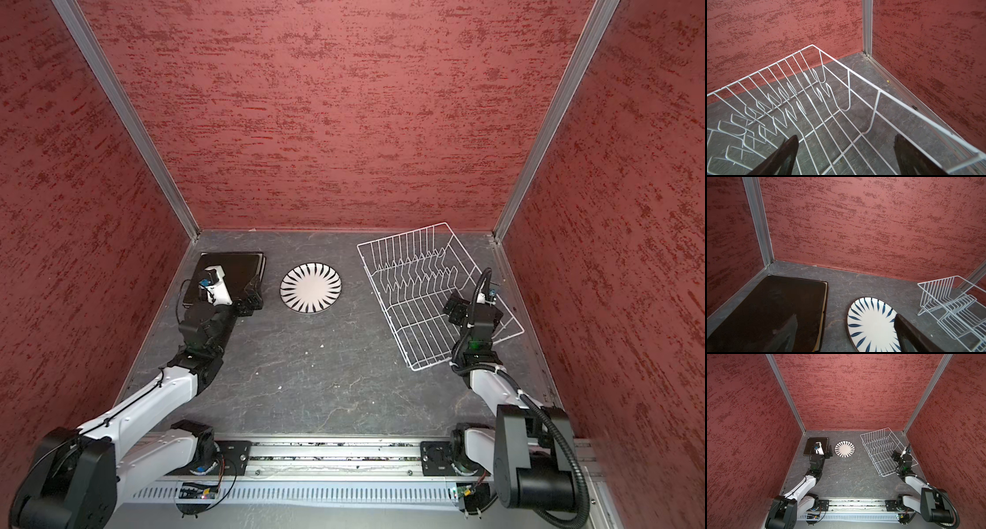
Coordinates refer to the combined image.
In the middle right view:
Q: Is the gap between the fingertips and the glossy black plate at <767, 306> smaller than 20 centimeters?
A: No.
